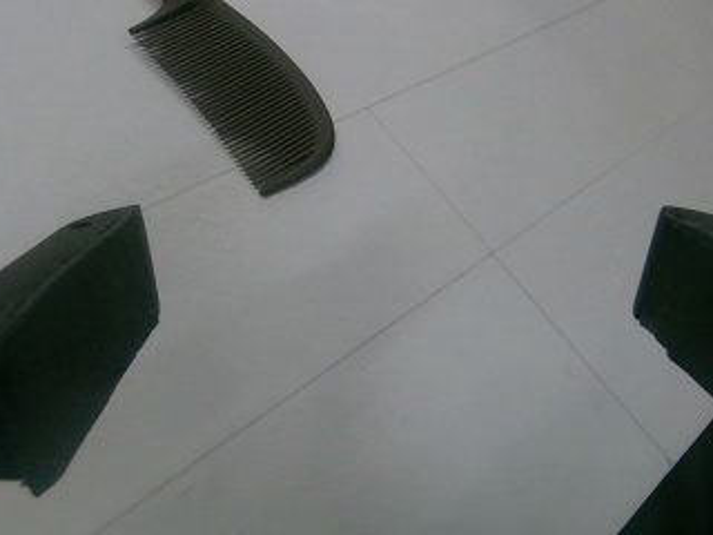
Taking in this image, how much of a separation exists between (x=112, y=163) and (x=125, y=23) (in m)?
0.081

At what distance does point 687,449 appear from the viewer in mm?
189

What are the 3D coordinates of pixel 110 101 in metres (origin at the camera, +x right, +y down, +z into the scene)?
(-0.107, -0.072, 0.211)

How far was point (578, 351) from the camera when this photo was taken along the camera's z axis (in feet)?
0.652

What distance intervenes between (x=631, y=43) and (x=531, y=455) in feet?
0.844

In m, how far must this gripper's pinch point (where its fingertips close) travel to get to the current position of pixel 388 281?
0.091

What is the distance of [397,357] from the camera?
185 mm

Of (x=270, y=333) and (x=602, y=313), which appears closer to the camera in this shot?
(x=270, y=333)

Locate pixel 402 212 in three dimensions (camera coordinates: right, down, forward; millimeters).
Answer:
(20, -24, 213)

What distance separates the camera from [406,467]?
0.169 m

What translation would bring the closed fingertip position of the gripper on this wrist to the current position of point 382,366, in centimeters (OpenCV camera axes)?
(0.3, 4.2, 7.5)

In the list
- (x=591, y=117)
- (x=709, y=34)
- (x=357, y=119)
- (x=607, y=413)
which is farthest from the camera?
(x=709, y=34)

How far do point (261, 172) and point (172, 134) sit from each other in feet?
0.138

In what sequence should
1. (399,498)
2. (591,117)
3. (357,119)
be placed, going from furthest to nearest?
(591,117) > (357,119) > (399,498)

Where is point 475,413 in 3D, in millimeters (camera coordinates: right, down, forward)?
(45, 55, 181)

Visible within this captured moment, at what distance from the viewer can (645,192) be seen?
242mm

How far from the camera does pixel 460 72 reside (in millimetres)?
255

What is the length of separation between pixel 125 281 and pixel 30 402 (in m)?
0.024

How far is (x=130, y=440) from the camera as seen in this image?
0.158m

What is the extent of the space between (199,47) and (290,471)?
0.192 metres

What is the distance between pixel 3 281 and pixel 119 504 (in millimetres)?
116

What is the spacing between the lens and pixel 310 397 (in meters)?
0.173

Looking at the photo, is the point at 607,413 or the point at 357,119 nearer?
the point at 607,413

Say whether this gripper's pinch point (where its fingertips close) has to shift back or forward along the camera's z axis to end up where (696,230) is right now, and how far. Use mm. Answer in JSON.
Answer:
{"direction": "back", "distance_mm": 33}

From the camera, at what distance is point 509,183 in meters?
0.229

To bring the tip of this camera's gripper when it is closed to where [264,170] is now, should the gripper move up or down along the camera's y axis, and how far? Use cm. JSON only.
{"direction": "up", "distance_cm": 3.7}

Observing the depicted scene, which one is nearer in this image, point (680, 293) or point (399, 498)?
point (680, 293)
